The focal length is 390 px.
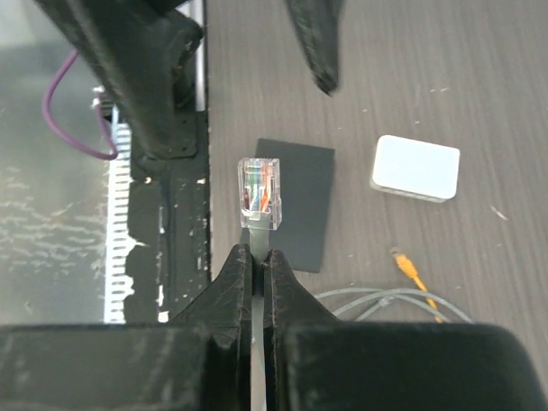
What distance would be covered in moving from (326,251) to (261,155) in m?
0.148

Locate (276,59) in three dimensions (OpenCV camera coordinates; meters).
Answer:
(0.003, -0.209, 0.563)

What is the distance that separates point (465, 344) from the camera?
0.109 ft

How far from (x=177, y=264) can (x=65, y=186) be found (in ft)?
0.608

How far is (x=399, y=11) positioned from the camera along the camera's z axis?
0.586m

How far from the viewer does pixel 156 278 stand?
479mm

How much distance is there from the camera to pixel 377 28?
0.578 meters

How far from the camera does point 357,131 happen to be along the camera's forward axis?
21.04 inches

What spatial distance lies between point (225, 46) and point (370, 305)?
0.411 meters

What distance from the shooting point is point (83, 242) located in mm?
490

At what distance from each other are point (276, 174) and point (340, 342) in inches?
3.43

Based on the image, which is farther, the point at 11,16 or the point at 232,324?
the point at 11,16

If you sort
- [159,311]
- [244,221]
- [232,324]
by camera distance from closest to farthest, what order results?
[232,324], [244,221], [159,311]

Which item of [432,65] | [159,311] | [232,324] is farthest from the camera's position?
[432,65]

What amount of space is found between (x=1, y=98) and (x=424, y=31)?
0.618 metres

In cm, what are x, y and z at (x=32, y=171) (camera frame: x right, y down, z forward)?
(-32.3, -4.5, 51.4)

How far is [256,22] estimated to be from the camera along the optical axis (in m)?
0.580

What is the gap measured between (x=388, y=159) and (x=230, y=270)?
16.74 inches

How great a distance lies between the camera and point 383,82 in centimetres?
55.4

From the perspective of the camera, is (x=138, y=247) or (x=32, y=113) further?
(x=32, y=113)

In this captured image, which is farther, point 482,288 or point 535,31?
point 535,31

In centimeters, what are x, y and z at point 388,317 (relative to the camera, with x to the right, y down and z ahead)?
(13.8, 13.6, 47.1)

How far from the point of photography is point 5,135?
1.731 feet
